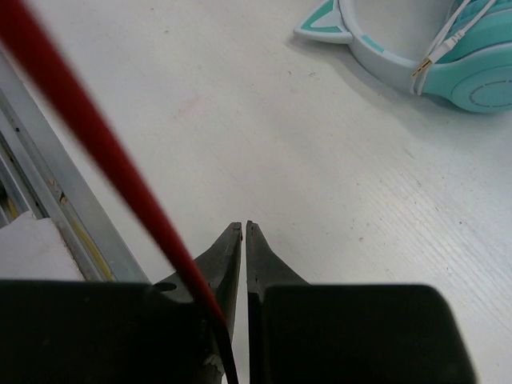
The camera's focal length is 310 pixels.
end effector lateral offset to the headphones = right by 14 cm
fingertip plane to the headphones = 11 cm
